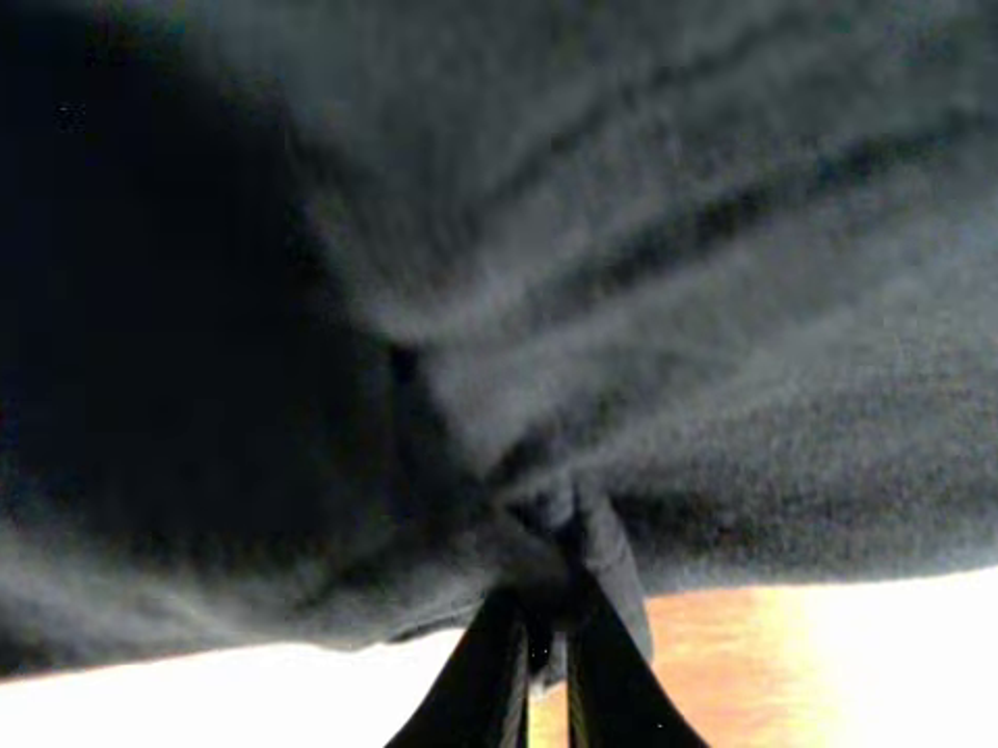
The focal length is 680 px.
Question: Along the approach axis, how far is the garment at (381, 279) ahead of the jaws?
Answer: About 1.7 centimetres along the axis.

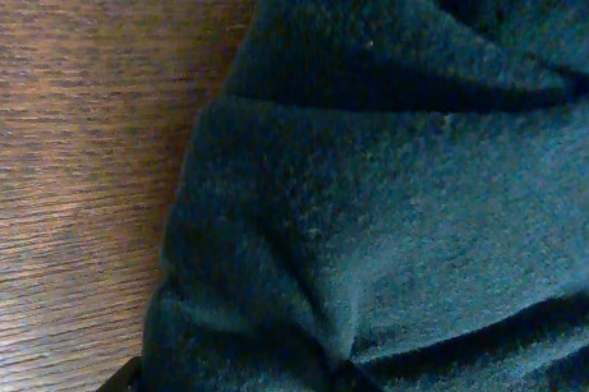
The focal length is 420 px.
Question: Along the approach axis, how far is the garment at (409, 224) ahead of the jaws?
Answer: About 1.8 centimetres along the axis.

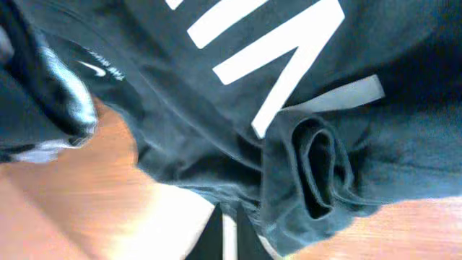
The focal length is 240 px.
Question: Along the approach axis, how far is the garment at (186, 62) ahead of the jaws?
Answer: About 10.4 centimetres along the axis.

